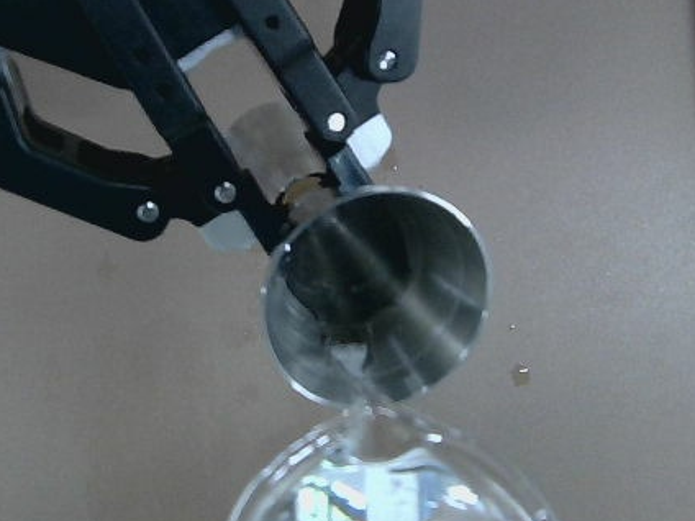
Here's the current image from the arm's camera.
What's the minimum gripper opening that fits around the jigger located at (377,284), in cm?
Side to side, the width of the jigger located at (377,284) is about 4.6 cm.

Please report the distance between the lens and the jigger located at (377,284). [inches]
The distance from the camera to the jigger located at (377,284) is 7.0 in.

